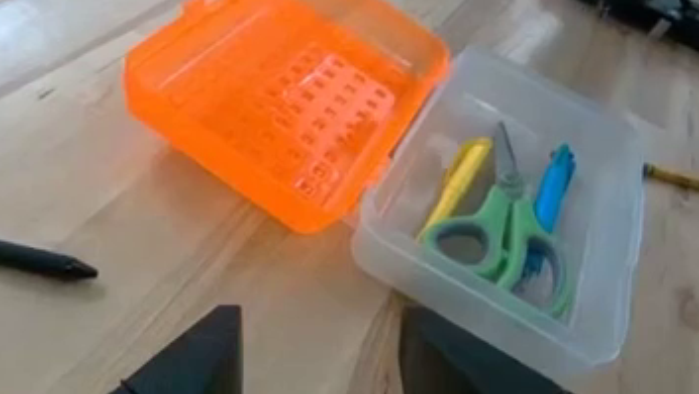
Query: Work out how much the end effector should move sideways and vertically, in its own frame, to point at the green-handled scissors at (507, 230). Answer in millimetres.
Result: 114 millimetres to the right, 61 millimetres down
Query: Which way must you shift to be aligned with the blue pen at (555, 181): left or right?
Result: right
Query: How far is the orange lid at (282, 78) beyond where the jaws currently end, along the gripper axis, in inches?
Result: about 12 inches
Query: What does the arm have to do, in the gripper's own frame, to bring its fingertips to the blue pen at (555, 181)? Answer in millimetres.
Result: 163 millimetres to the right, 51 millimetres down, 284 millimetres forward
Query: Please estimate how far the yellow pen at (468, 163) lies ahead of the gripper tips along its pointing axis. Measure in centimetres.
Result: about 27 centimetres
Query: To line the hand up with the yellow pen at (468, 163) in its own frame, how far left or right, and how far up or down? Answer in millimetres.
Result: 104 millimetres to the right, 37 millimetres down
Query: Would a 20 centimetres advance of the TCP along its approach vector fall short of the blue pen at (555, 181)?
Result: yes
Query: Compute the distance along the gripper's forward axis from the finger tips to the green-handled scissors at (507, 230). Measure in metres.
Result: about 0.22 metres
